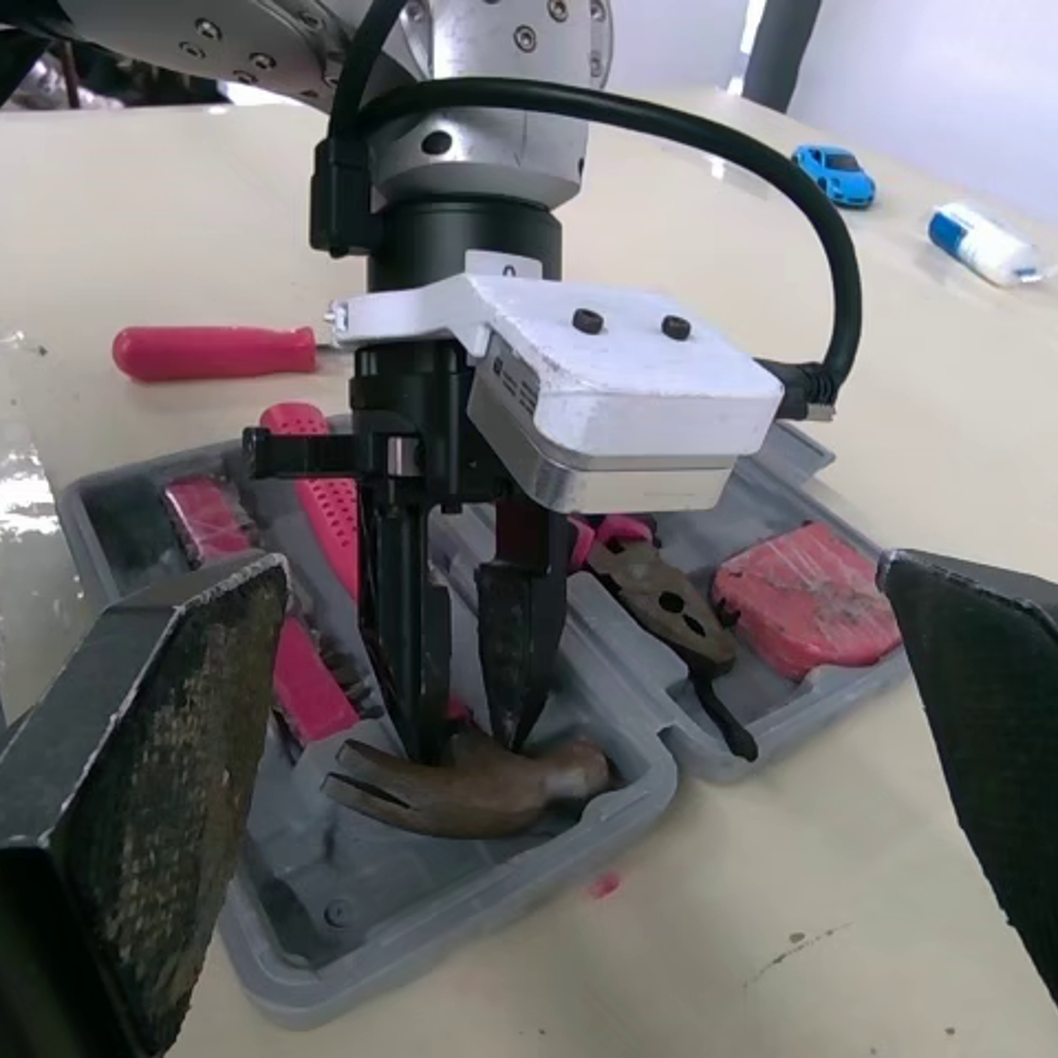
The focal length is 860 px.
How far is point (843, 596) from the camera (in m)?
0.289
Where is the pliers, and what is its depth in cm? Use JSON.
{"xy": [649, 598], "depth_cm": 28.0}
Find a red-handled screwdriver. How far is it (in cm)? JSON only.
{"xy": [214, 347], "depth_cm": 38.3}
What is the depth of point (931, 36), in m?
0.799
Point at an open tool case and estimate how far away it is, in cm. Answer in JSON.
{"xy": [305, 937], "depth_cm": 19.2}
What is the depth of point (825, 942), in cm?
20.8
